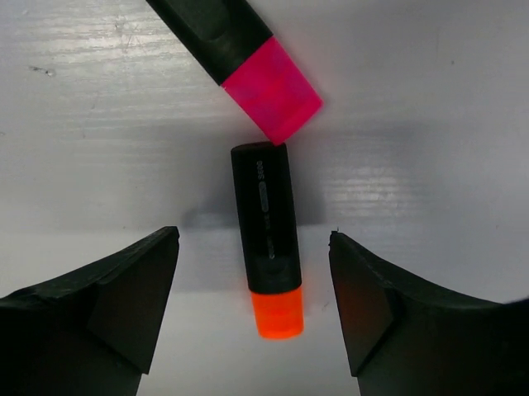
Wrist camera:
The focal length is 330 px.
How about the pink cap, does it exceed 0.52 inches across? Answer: Yes.
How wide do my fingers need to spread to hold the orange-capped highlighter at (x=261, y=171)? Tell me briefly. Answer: Probably around 1.0 inches.
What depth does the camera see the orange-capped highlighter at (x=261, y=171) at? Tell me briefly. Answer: Depth: 5.4 inches.
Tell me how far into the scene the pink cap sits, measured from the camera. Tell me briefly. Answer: The pink cap sits about 4.7 inches away.
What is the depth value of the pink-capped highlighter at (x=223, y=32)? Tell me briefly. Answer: 4.4 inches, roughly.
